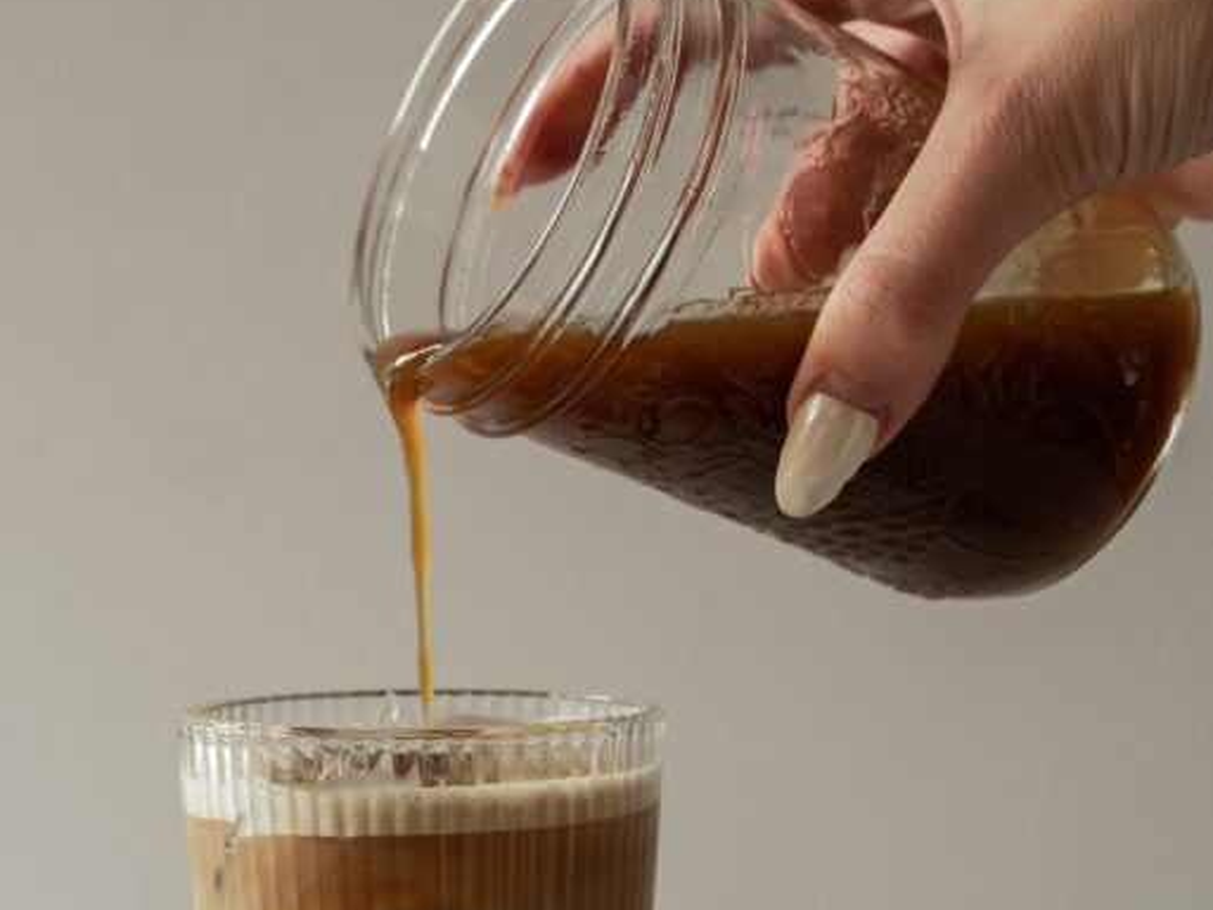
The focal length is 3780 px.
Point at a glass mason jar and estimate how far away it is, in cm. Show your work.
Location: (719, 252)
Edges: (406, 95), (1152, 472)
Span in the image = sqrt((1152 - 406)**2 + (472 - 95)**2) = 836 px
Real span ~ 12.9 cm
Depth = focal length * real span / span in the image = 3780 * 12.9 / 836 = 58.3 cm
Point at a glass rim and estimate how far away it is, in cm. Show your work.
Location: (401, 733)
Edges: (183, 719), (662, 714)
Span in the image = sqrt((662 - 183)**2 + (719 - 714)**2) = 479 px
Real span ~ 7.6 cm
Depth = focal length * real span / span in the image = 3780 * 7.6 / 479 = 60.0 cm
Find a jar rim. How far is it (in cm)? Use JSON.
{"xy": [439, 88], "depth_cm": 63.1}
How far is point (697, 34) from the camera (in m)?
0.580
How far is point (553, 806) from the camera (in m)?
0.583
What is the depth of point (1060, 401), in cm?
57.8
